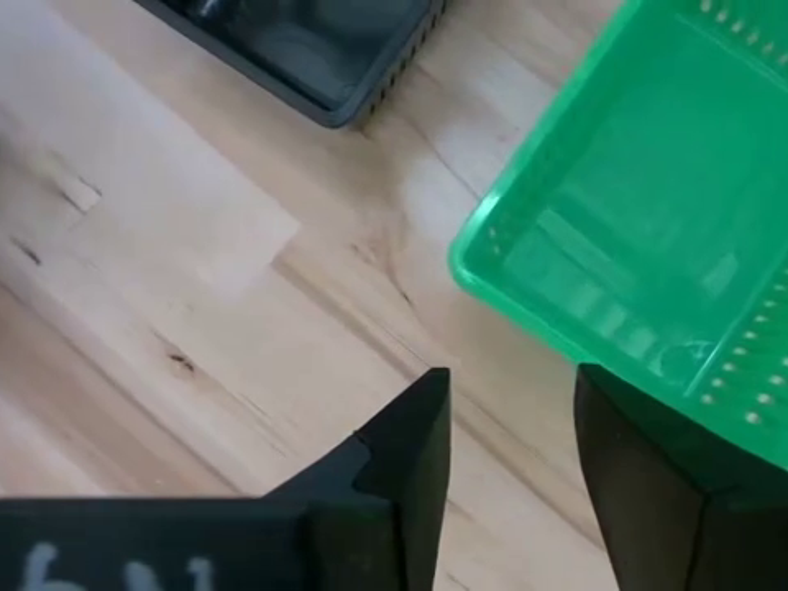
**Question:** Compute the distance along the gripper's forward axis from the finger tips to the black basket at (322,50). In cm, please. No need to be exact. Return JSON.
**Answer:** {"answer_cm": 16}

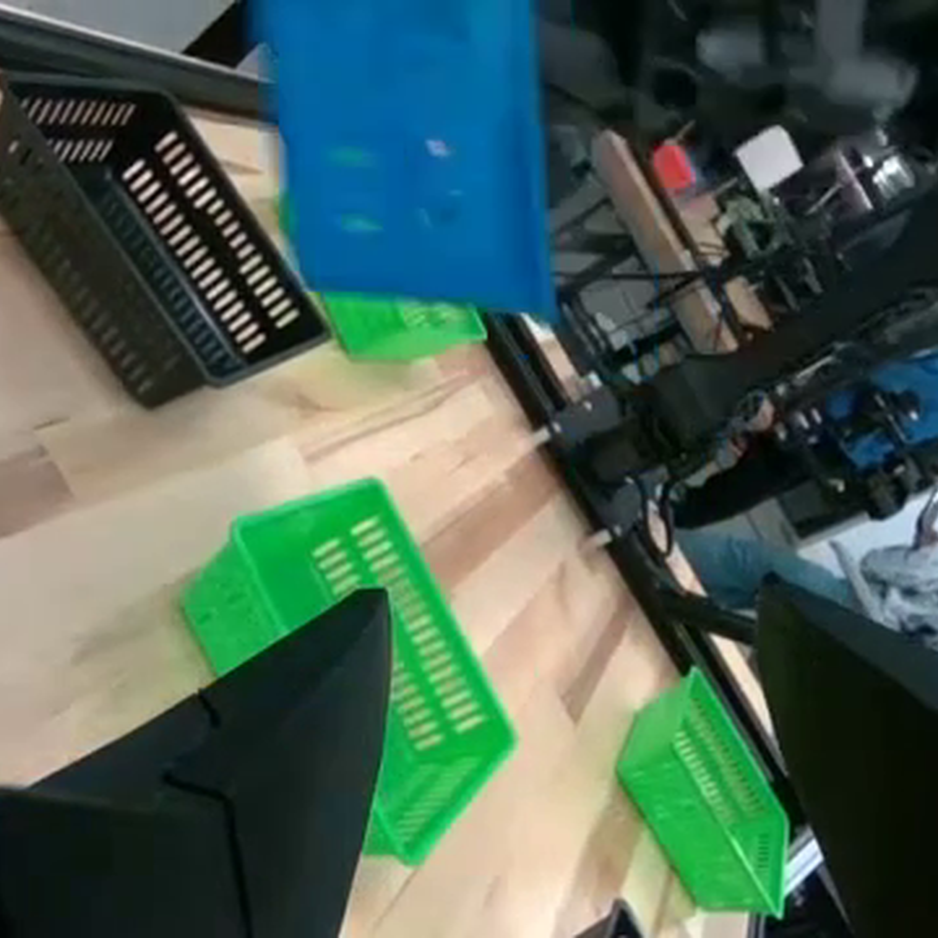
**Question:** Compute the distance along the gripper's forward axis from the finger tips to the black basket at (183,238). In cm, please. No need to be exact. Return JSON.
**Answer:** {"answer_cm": 37}

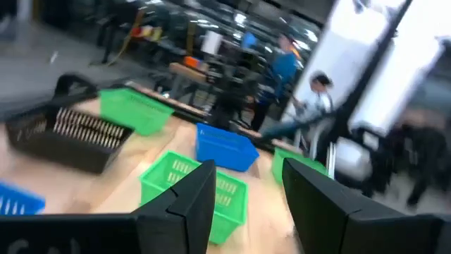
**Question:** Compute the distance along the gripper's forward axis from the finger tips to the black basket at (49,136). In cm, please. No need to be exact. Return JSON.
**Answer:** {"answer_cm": 20}

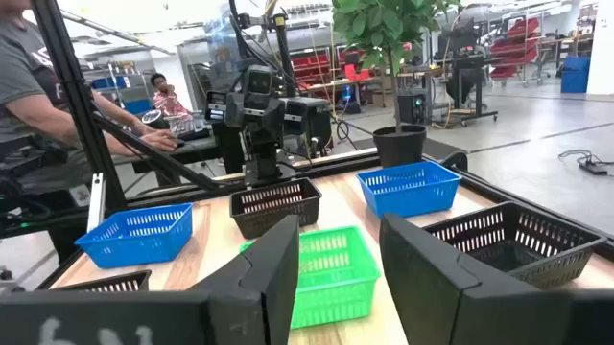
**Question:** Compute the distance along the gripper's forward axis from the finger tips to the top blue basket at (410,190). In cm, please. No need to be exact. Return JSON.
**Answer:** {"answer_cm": 37}

